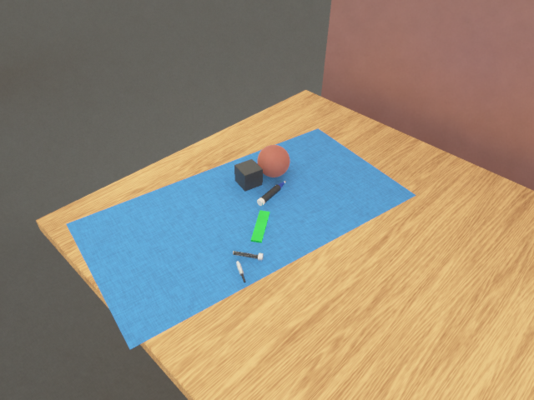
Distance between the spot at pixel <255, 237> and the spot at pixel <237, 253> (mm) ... 57
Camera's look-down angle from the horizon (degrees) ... 41
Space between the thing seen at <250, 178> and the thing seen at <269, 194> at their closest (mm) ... 29
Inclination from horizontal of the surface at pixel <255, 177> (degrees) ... 90
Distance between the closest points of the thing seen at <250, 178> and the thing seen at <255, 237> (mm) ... 70
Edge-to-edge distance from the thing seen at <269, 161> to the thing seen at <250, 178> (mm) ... 6
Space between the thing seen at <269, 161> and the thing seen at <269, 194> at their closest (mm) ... 15
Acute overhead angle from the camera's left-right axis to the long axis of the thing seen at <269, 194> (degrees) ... 53
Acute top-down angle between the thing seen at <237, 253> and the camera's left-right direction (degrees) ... 12
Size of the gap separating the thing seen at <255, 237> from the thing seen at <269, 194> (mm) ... 15
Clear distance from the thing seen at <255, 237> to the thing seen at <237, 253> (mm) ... 34
